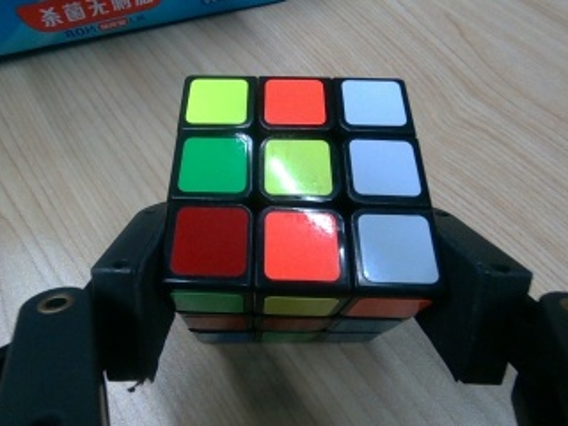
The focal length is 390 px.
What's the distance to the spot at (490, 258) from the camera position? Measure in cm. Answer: About 6.7cm
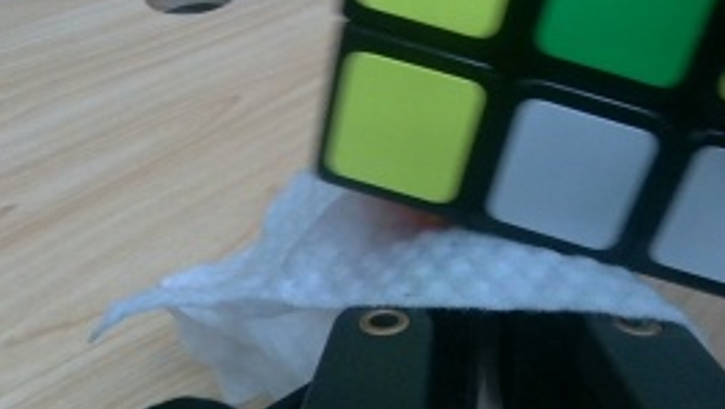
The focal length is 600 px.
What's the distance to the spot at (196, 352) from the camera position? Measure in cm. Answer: About 17.5cm
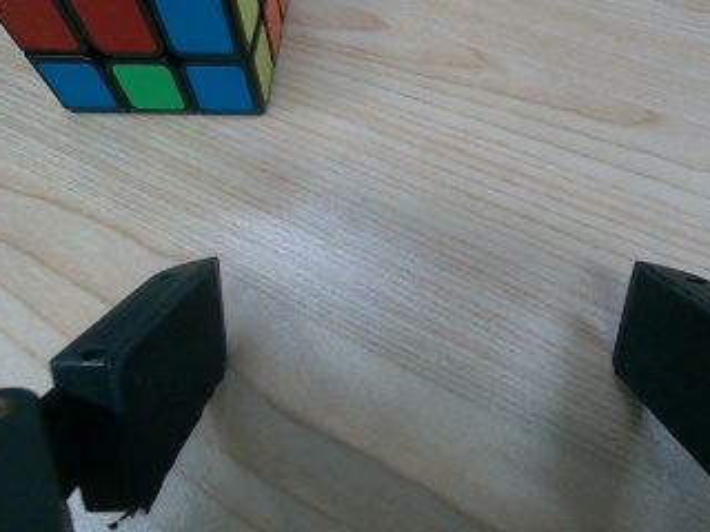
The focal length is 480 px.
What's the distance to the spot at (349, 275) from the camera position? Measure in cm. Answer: About 10.9cm
